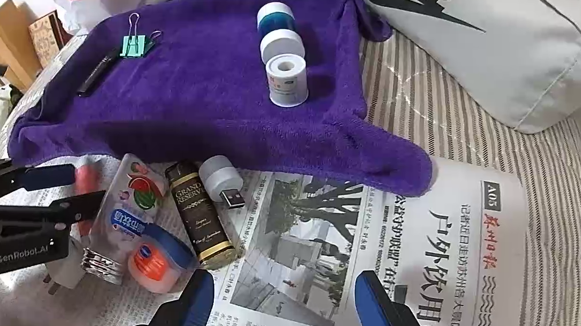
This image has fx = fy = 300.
**Which way would you flick the vaseline jar near (x=156, y=263), left or right from the camera's view, to widen its gap to the white adapter near (x=63, y=272)?**
Right

**If a visual-servo error is the white adapter near (x=63, y=272)'s pixel position minus the USB plug near (x=221, y=178)'s, does the x part of that error point right or left?**
Left

**When a scanner sweeps this picture from top to bottom, does it reach the vaseline jar near (x=156, y=263) later than the USB plug near (x=221, y=178)?**
Yes

**If the hand sits mid-frame, which side of it, left or right, has more room to spare because of the dark bottle near (x=202, y=220)?**
Right

